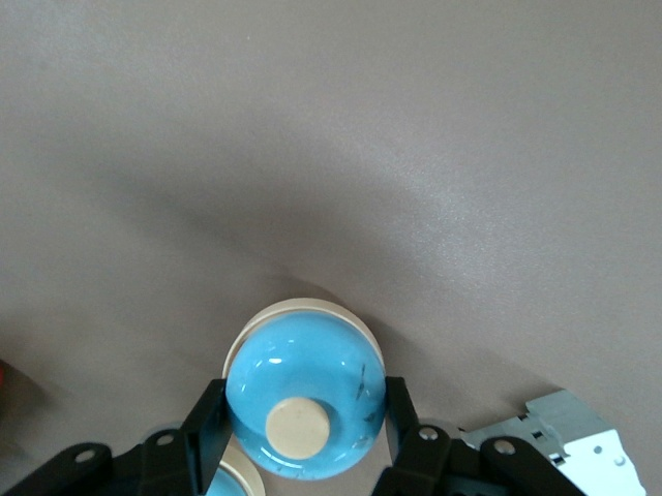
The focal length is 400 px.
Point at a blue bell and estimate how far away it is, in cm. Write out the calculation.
Location: (305, 396)
Opposite edges: (227, 397), (383, 382)
Size in pixels = √((383 − 227)² + (397 − 382)²) = 157 px
Actual size ≈ 5.3 cm
Depth = focal length × actual size / size in pixels = 400 × 5.3 / 157 = 13.5 cm
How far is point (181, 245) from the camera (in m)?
0.19
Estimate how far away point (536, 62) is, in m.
0.17
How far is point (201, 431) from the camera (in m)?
0.12
